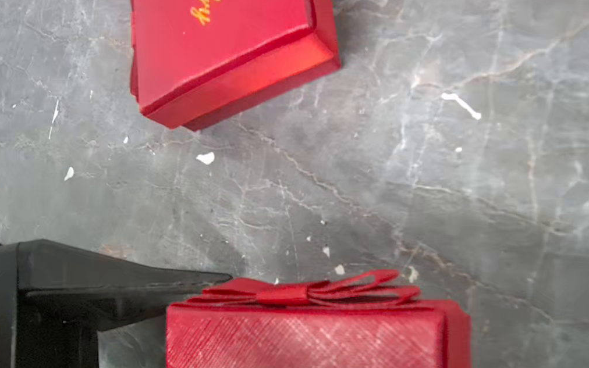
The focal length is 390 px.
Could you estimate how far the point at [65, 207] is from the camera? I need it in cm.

25.0 cm

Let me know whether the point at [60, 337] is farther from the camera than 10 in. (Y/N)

N

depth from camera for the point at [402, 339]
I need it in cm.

8.2 cm

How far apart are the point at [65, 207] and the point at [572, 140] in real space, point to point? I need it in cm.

26.7 cm

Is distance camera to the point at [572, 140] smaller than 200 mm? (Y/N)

Y

